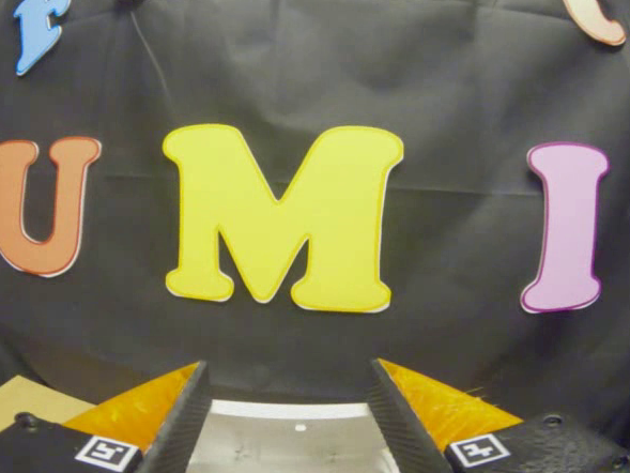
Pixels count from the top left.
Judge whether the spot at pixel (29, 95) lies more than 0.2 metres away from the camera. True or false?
true
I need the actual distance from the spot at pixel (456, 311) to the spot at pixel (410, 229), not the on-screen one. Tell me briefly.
The distance is about 0.164 metres.
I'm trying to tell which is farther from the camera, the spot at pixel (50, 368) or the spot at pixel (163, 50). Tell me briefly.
Probably the spot at pixel (50, 368).
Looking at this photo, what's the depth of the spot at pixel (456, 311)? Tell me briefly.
Estimated at 0.484 metres.
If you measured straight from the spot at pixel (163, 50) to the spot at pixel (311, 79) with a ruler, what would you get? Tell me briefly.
Roughly 0.269 metres.
